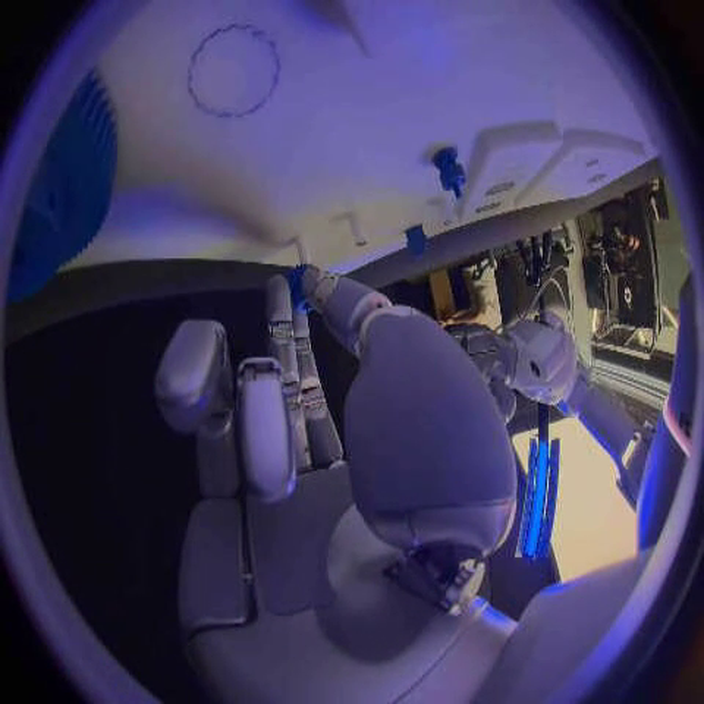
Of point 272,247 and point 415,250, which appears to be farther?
point 415,250

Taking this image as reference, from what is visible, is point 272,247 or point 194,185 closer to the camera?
point 194,185

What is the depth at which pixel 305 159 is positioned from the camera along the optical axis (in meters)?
0.07

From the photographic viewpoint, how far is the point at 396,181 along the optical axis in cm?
10.1

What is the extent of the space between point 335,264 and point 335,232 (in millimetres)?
85

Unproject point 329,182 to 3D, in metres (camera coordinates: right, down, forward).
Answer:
(-0.009, -0.071, 0.088)

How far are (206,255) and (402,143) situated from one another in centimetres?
12.3

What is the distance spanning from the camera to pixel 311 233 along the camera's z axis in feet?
0.45

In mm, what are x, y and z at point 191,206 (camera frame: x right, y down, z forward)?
(-67, -50, 61)

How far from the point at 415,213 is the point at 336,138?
117mm

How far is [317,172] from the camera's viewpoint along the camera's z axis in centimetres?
7.8

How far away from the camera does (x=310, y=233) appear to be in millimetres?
136

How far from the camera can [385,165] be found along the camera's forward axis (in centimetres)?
8.5

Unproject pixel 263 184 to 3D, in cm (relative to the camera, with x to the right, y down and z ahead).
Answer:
(-3.7, -6.0, 7.2)

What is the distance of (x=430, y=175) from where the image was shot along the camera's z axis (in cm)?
10.0

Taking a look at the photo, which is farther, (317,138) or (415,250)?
(415,250)

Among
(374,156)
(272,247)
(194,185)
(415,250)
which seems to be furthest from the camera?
(415,250)

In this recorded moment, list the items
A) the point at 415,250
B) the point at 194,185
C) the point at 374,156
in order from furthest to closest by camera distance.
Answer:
the point at 415,250, the point at 374,156, the point at 194,185

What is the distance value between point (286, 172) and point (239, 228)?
0.04m

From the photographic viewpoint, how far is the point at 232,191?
67 mm

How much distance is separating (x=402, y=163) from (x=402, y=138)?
19 millimetres

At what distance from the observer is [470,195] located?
11.7cm

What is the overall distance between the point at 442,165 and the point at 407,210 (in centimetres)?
6.1
